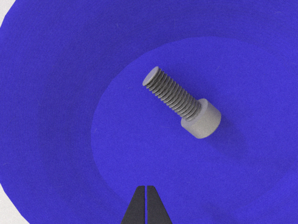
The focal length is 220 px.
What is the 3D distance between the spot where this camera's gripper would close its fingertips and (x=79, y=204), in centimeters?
6.0

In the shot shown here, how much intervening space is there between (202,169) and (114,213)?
0.07 meters

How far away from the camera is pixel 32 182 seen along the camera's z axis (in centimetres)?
12.7

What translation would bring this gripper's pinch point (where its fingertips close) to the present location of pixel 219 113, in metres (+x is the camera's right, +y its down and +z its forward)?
(0.038, -0.038, 0.000)

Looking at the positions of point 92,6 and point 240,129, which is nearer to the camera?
point 92,6

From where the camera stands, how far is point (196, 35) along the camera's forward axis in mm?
105

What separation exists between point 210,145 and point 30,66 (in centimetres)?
10.6

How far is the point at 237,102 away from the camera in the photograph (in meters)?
0.12

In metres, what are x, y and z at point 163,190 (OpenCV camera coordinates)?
(0.010, 0.054, 0.149)

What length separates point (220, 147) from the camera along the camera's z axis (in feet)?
0.44

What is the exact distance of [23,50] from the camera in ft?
0.30

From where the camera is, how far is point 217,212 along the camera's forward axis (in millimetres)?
159

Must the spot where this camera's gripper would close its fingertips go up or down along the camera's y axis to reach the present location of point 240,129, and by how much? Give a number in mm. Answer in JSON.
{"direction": "up", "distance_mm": 29}

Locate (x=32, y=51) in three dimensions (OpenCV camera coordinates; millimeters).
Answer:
(-50, -26, 94)

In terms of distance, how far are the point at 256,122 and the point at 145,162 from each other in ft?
0.23

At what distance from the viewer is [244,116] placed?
124 mm

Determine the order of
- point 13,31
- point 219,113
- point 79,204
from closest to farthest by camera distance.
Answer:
point 13,31, point 219,113, point 79,204

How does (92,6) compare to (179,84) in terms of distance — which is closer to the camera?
(92,6)

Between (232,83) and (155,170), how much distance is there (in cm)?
7.2

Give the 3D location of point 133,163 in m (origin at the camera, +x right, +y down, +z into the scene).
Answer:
(-0.010, 0.033, 0.139)

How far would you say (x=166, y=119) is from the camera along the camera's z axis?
0.410 feet

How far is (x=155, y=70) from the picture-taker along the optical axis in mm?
101

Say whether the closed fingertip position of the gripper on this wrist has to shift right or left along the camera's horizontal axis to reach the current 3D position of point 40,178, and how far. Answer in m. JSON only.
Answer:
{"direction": "left", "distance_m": 0.062}

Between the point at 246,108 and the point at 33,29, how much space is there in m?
0.11

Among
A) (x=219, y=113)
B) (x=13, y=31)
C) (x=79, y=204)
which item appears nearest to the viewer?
(x=13, y=31)

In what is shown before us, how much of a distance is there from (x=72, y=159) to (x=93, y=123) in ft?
0.09
